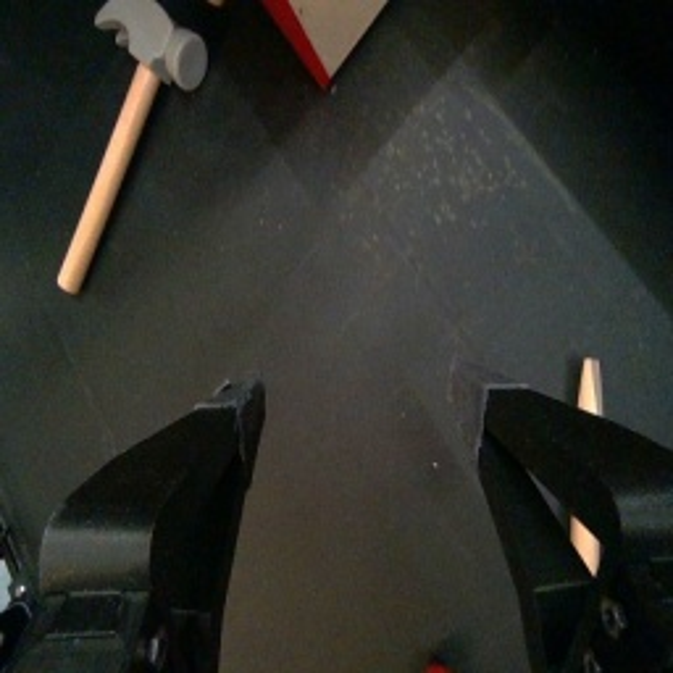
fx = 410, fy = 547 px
est. distance the hammer at pixel (124, 132) to point (201, 24):
7.4 cm
measured depth of the hammer at pixel (124, 132):
27.1 cm
front-most of point (143, 258), point (592, 477):
point (592, 477)
point (637, 506) depth (from camera):
7.2 cm
point (214, 624) distance from lens:
10.1 cm
viewer distance to point (161, 516):
7.4 cm
camera-nearest of point (201, 24) and point (571, 605):
point (571, 605)
true distance point (161, 516) to point (592, 477):
8.0 cm
